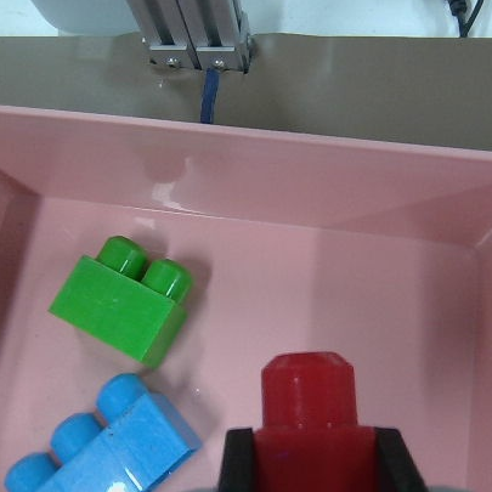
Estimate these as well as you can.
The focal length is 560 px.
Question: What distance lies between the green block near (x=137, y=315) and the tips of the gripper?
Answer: approximately 7.2 inches

